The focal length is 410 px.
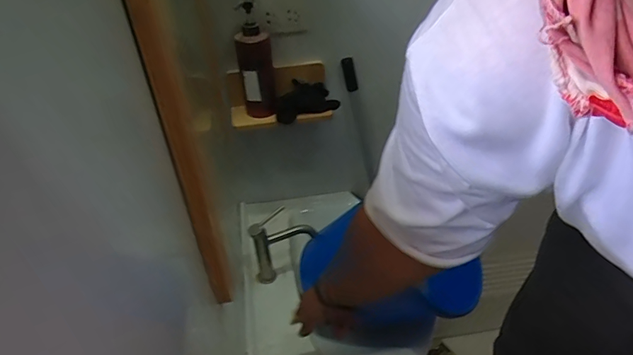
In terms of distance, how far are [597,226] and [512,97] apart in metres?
0.093

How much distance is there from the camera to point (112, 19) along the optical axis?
1.315ft

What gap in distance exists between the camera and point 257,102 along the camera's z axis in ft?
2.951

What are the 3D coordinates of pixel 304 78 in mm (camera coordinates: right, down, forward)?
(-29, -228, 941)

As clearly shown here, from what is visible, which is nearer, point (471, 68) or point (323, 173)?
point (471, 68)

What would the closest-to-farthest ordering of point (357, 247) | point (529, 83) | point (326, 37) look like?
point (529, 83), point (357, 247), point (326, 37)

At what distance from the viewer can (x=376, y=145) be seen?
1080 millimetres

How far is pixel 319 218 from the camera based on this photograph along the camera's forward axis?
1.194 meters

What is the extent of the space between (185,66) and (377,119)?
503 millimetres

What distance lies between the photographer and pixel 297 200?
1.181 m

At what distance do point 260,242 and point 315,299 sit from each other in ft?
1.070

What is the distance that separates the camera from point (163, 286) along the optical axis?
2.642 ft

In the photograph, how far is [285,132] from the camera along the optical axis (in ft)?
3.451

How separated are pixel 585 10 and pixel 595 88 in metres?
0.035

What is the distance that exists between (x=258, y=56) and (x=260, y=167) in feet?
1.035

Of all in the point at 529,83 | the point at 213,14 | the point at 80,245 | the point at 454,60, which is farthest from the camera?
the point at 213,14

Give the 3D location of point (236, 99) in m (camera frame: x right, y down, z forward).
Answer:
(-0.193, -0.188, 0.975)

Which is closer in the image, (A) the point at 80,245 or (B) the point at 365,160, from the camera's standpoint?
(A) the point at 80,245

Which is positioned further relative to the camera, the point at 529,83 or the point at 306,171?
the point at 306,171

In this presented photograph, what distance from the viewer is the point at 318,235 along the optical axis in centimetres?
94.0

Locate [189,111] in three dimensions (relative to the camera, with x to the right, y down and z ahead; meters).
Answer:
(-0.256, -0.133, 0.820)

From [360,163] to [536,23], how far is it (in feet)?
3.388

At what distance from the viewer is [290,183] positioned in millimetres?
1151
